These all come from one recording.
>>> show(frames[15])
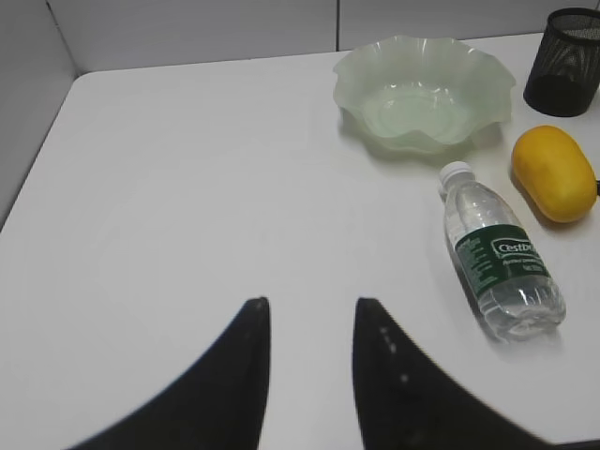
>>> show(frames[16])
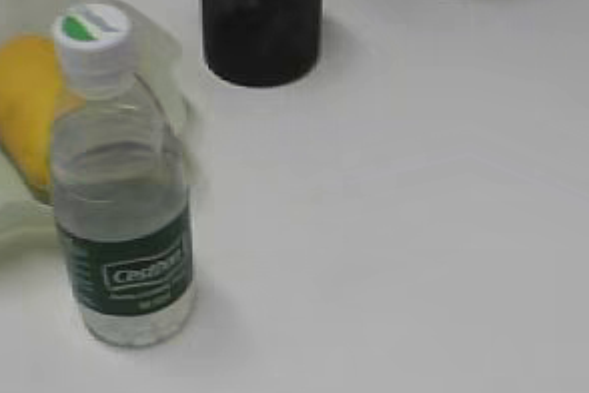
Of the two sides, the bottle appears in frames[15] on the right.
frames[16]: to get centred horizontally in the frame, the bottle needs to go right.
